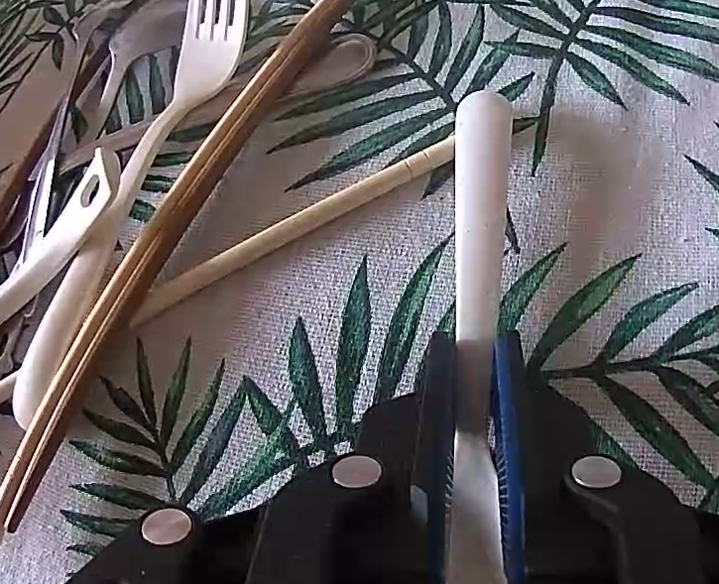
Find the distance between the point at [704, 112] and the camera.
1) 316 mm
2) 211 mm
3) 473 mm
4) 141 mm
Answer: 4) 141 mm
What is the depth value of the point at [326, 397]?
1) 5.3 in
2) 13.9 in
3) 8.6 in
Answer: 1) 5.3 in
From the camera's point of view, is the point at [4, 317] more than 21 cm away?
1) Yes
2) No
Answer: 2) No
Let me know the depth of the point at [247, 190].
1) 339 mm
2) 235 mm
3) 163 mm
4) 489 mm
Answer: 3) 163 mm
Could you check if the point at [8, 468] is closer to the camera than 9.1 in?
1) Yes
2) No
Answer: 1) Yes
